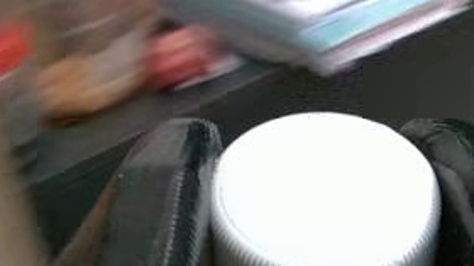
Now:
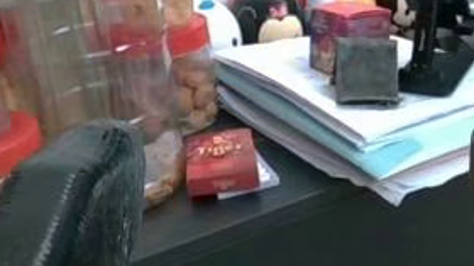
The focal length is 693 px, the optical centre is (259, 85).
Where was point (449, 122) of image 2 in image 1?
[370, 3]
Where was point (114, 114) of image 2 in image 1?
[79, 18]
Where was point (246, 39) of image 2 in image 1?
out of view
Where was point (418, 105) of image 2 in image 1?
out of view
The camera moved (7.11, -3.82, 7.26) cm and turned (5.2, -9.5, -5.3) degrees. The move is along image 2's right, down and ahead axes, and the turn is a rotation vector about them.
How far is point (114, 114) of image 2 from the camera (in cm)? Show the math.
In image 1: (79, 18)
Lens distortion: small
Without the rotation = (79, 18) rotated by (-5.2, 9.5, 5.3) degrees = (202, 72)
Disparity in x = 202 - 114 = 88 px
Pixels from centre = 202 - 259 = -57 px
Depth = (focal length · move right - pixels from centre · move ahead) / disparity = (693 · 7.11 - (-57) · 7.26) / 88 = (4927.23 - (-413.82)) / 88 = 5341.05 / 88 = 60.7 cm
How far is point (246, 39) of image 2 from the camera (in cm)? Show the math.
In image 1: out of view, so can't triangulate
Depth ≈ 91.2 cm
